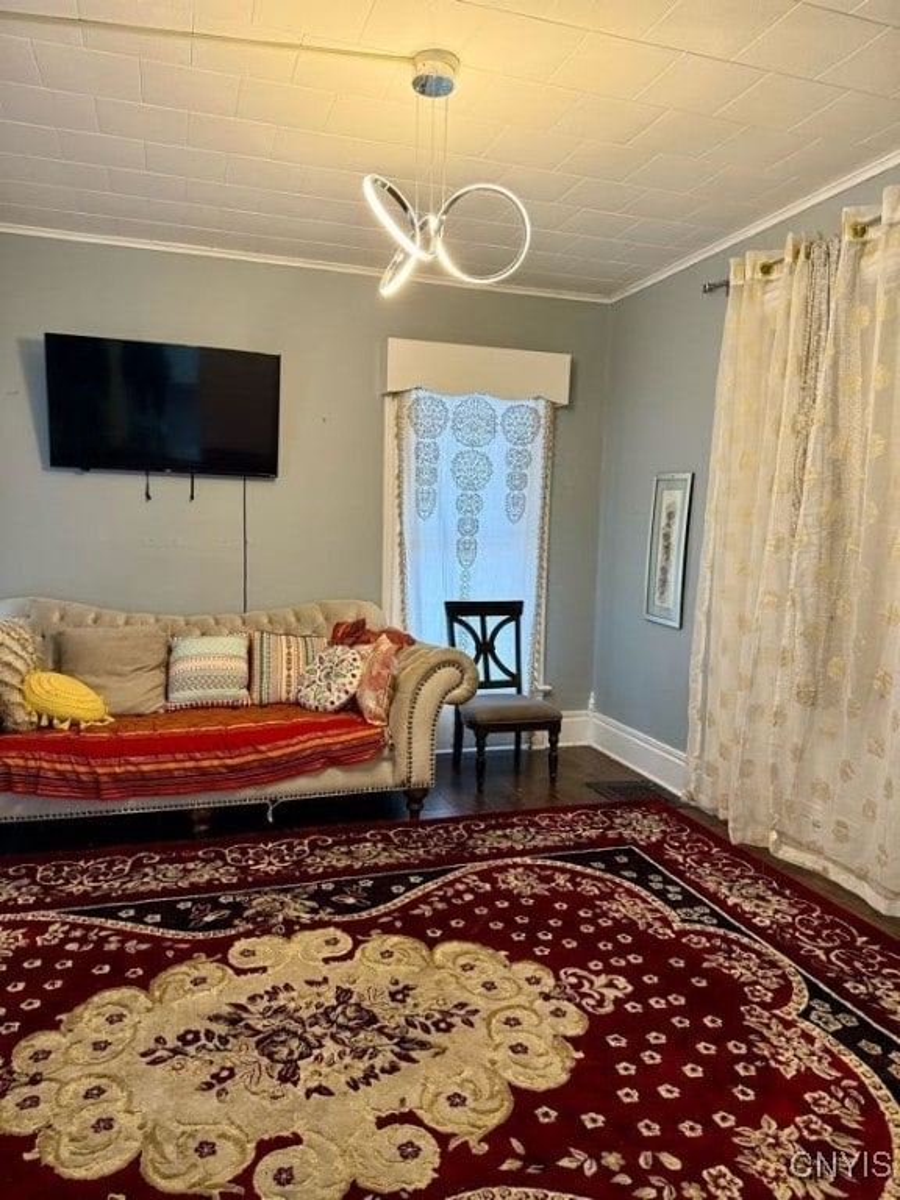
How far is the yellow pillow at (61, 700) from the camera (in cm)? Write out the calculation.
Endpoints: (22, 695), (107, 709)
True span ≈ 35.4 cm
Span in the image = √((107 − 22)² + (709 − 695)²) = 86 px
Focal length ≈ 820 px
Depth = focal length × true span / span in the image = 820 × 35.4 / 86 = 337.5 cm
